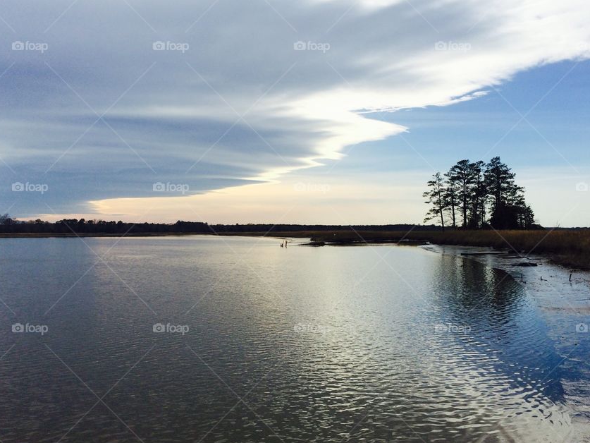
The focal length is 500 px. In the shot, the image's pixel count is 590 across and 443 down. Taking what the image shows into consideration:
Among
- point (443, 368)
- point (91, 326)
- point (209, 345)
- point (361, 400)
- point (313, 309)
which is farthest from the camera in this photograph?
point (313, 309)

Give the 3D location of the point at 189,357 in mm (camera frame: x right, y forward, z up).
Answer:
(-4013, 18884, -5197)

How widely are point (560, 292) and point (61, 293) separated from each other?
35681 millimetres

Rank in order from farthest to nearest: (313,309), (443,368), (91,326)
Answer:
(313,309)
(91,326)
(443,368)

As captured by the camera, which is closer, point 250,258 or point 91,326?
point 91,326

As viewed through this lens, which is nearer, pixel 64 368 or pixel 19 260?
pixel 64 368

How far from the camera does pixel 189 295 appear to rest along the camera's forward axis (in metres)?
35.4

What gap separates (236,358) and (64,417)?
264 inches

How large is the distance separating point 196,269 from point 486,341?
1626 inches

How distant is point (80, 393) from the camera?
14.8m

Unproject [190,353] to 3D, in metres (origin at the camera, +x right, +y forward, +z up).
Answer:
(-4.08, 19.35, -5.19)

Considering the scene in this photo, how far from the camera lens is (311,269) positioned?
56.9 meters

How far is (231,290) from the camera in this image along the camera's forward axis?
3831 cm

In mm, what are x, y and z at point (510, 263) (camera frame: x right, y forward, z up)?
(24449, 55949, -4783)

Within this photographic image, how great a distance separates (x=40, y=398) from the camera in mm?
14398

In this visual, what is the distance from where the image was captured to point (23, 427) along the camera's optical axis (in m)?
12.3

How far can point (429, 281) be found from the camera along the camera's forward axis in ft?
142

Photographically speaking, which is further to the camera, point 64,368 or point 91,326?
point 91,326

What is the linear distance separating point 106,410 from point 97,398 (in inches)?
43.4

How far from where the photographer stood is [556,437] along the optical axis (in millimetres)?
11275

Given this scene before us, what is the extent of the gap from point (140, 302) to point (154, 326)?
838 centimetres

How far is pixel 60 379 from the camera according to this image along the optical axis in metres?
16.2

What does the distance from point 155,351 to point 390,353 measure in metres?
9.28
